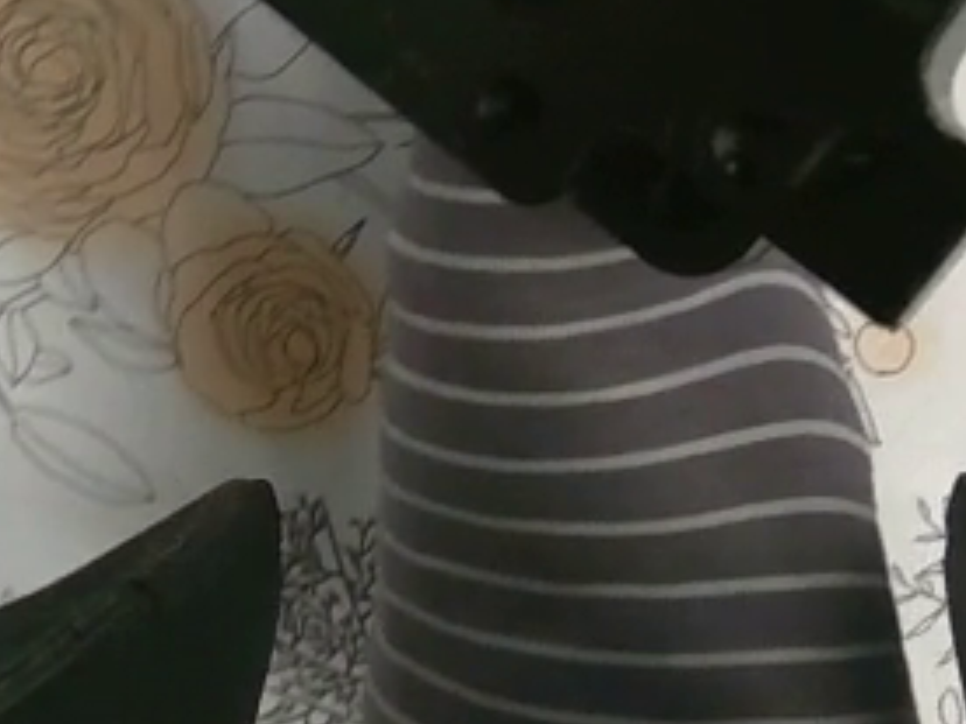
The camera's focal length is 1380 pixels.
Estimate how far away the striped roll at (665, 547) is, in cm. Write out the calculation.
Actual size ≈ 5.0 cm
Endpoints: (381, 532), (884, 560)
Apparent size = √((884 − 381)² + (560 − 532)²) = 504 px
Distance = focal length × actual size / apparent size = 1380 × 5.0 / 504 = 13.7 cm
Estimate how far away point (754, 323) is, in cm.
13.0
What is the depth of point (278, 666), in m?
0.189
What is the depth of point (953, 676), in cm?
20.2
